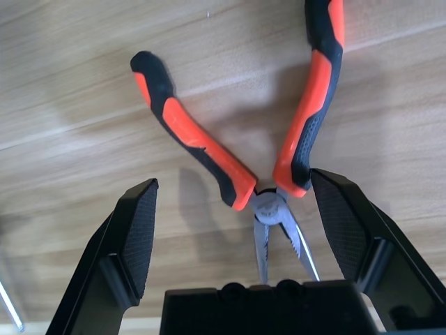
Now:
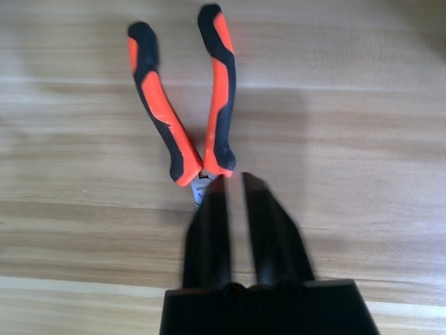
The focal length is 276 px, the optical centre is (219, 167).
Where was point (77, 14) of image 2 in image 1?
[93, 48]
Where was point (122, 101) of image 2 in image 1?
[156, 124]
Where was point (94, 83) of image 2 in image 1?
[125, 113]
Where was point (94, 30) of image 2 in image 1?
[112, 59]
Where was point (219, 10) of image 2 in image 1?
out of view
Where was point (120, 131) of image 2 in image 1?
[162, 156]
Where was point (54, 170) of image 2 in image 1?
[110, 211]
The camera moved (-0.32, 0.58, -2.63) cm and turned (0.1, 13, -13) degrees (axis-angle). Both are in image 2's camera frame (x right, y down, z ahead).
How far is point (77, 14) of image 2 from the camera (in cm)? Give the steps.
Same point in image 1: (93, 48)
Lens distortion: small
With the camera's turn undone = (93, 48) rotated by (-0.1, -13, 13) degrees = (44, -3)
Shift in x = 44 − 77 = -33 px
Pixels from centre = 44 − 219 = -175 px
Depth = (focal length × move right − pixels from centre × move ahead) / shift = (276 × (-0.32) − (-175) × (-2.63)) / (-33) = (-88.32 − 460.25) / (-33) = -548.57 / (-33) = 16.6 cm
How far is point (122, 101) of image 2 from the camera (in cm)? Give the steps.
Same point in image 1: (156, 124)
Lens distortion: small
With the camera's turn undone = (156, 124) rotated by (-0.1, -13, 13) degrees = (98, 100)
Shift in x = 98 − 122 = -24 px
Pixels from centre = 98 − 219 = -121 px
Depth = (focal length × move right − pixels from centre × move ahead) / shift = (276 × (-0.32) − (-121) × (-2.63)) / (-24) = (-88.32 − 318.23) / (-24) = -406.55 / (-24) = 16.9 cm
